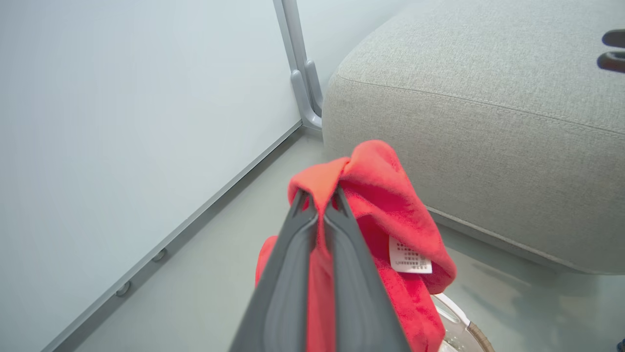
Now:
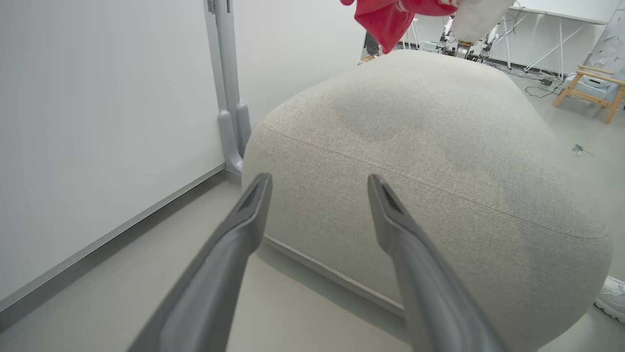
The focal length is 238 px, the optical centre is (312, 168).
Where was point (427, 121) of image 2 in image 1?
[511, 42]
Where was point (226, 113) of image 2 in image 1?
[297, 72]
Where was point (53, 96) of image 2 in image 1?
[172, 81]
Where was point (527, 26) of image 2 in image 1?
out of view
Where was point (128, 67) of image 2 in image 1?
[217, 46]
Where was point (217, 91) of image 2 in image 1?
[286, 53]
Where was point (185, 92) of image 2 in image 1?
[261, 59]
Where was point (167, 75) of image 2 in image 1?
[245, 46]
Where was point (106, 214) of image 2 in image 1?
[221, 171]
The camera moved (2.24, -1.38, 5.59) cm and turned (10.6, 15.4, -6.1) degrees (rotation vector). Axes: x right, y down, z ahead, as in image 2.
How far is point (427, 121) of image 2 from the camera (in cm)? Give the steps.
In image 1: (511, 42)
Lens distortion: too large to triangulate
Depth by eye ≈ 38.3 cm
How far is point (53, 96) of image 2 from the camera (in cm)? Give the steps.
In image 1: (172, 81)
Lens distortion: too large to triangulate
Depth by eye ≈ 33.9 cm
